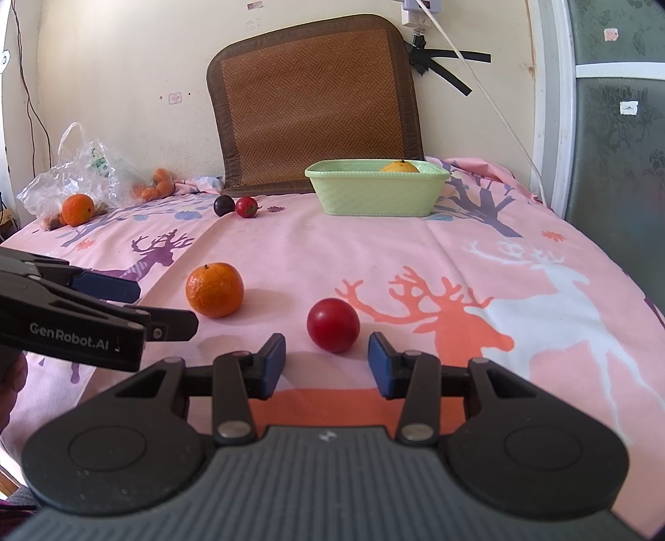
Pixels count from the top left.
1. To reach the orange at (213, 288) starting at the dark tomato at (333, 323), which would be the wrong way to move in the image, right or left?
Right.
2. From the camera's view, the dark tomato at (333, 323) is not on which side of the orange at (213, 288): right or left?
Left.
